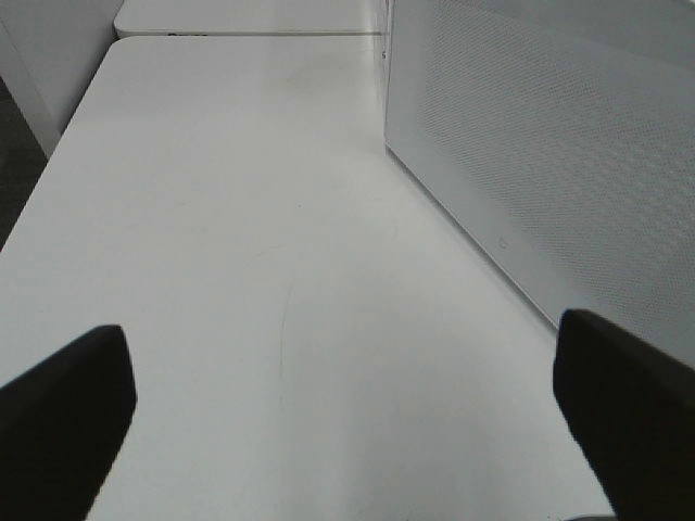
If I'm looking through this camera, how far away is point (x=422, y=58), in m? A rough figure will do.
0.42 m
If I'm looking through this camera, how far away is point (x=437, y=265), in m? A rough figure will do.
0.44 m
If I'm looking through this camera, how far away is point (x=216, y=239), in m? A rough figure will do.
0.46 m
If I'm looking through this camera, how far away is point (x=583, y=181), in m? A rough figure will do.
0.32 m
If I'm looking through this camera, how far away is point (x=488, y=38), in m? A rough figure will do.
0.35 m
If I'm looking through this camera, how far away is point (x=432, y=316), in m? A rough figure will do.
0.41 m
